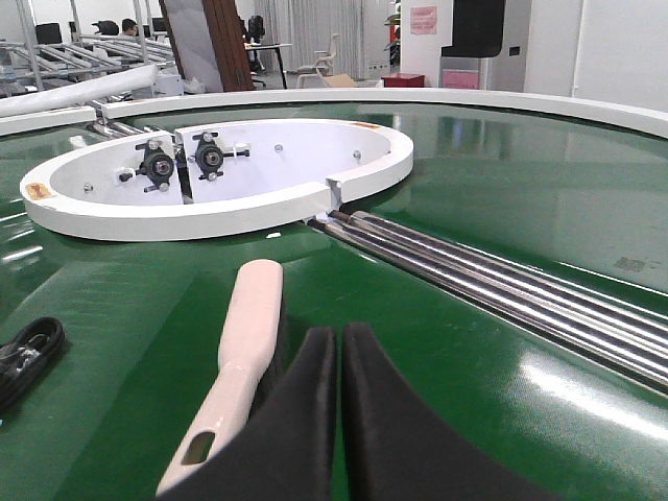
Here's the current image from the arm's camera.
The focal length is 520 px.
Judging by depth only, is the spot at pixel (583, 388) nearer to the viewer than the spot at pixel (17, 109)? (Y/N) Y
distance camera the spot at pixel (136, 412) ~36.4 cm
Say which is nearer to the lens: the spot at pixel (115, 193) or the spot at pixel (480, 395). The spot at pixel (480, 395)
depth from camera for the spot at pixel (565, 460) ~30.8 cm
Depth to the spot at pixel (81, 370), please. ~41.3 cm
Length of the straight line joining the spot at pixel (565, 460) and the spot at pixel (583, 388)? ~7.1 cm
